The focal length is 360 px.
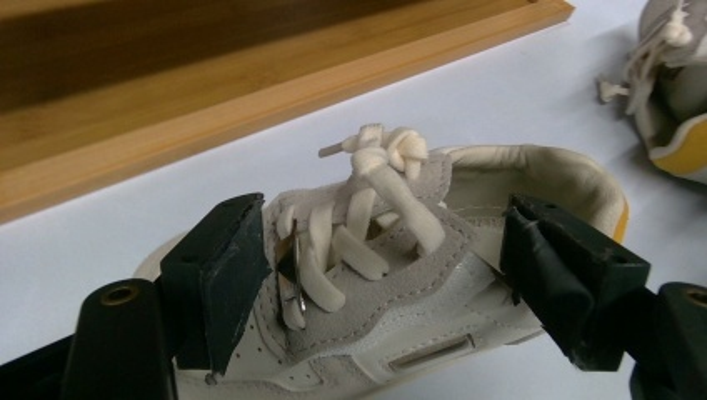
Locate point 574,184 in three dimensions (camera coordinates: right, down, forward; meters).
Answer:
(0.059, -0.004, 0.096)

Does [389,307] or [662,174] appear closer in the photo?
[389,307]

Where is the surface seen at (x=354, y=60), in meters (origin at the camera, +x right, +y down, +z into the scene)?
(0.000, -0.089, 0.230)

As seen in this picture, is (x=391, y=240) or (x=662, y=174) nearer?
(x=391, y=240)

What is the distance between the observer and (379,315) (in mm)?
83

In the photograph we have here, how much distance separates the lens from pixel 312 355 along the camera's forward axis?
0.280 feet

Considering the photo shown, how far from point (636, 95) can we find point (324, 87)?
0.183 m

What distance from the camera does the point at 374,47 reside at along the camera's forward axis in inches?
9.44

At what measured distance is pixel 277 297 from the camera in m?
0.092

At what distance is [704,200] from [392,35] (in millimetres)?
207

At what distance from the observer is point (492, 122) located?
217 mm

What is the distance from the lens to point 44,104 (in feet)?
0.616

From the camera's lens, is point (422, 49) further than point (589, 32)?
No

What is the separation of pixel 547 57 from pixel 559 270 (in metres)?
0.238

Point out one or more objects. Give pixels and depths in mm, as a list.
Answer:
- padded collar (534,170): 103 mm
- laced throat (367,225): 93 mm

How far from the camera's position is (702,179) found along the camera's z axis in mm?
183

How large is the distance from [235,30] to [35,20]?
121mm

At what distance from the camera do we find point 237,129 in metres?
0.187
